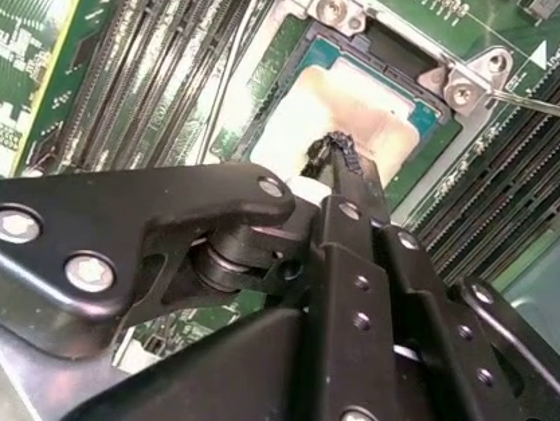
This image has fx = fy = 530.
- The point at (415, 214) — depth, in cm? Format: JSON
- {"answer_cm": 18.6}
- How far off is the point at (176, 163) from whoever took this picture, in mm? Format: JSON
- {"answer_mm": 182}
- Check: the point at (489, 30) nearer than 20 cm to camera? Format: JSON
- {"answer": true}
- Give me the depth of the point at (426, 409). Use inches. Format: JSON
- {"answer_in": 3.3}
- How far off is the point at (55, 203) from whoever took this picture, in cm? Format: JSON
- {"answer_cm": 8.1}
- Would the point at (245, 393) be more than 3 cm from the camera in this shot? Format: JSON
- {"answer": true}
